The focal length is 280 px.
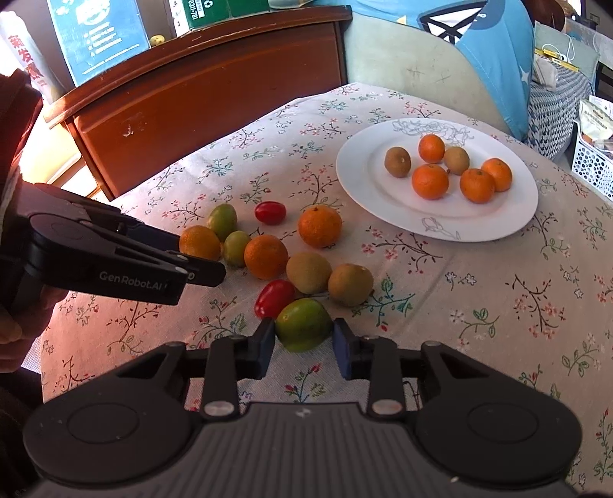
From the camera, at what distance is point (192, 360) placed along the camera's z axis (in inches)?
3.36

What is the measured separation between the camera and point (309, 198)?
0.852 feet

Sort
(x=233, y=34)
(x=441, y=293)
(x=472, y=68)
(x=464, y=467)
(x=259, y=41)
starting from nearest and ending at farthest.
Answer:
(x=464, y=467) → (x=441, y=293) → (x=472, y=68) → (x=233, y=34) → (x=259, y=41)

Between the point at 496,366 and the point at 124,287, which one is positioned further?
the point at 496,366

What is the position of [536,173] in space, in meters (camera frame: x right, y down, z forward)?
(0.262, -0.094, 0.228)

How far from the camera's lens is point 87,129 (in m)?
0.265

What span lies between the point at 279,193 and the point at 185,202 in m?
0.107

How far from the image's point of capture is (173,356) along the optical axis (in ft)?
0.257

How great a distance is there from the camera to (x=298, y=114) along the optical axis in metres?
0.382

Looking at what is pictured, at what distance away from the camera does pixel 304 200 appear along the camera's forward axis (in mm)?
260

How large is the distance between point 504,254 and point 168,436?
0.765ft

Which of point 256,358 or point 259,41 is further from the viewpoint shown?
point 259,41

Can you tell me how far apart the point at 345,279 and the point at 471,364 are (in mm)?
104

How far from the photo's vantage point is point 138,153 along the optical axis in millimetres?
332

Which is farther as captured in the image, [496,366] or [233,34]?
[233,34]

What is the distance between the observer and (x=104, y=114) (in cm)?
26.8

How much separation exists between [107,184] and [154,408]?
40.2cm

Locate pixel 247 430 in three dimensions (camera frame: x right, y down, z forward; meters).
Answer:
(-0.011, 0.035, 0.049)

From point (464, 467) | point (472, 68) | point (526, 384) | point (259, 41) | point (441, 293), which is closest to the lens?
point (464, 467)

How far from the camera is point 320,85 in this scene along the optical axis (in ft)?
1.426

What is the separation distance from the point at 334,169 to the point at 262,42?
9.77 inches

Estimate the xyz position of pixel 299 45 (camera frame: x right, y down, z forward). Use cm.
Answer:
(-0.4, -33.7, 36.2)

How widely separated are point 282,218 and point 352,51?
0.390 metres
